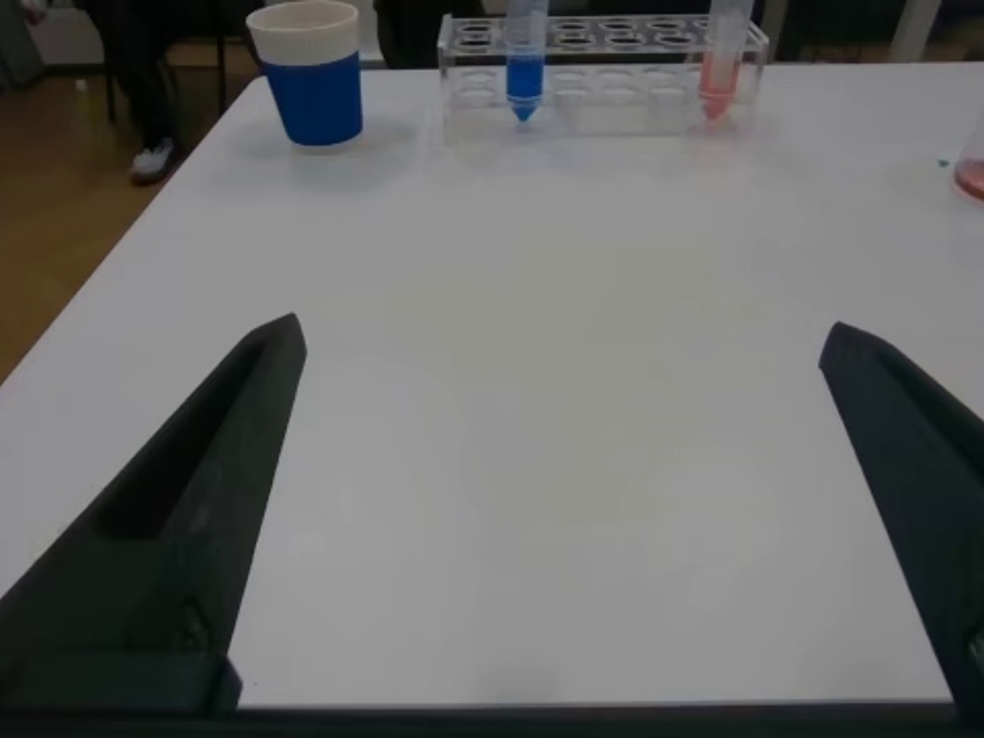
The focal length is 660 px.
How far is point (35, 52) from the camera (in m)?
2.702
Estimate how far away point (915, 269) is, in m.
0.381
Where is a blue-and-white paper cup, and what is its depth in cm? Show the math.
Position in the image: (322, 105)
Endpoints: (267, 74), (357, 71)
Span in pixels = √((357 − 267)² + (74 − 71)²) = 90 px
Real span ≈ 6.2 cm
Depth = focal length × real span / span in pixels = 660 × 6.2 / 90 = 45.5 cm
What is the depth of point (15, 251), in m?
1.751
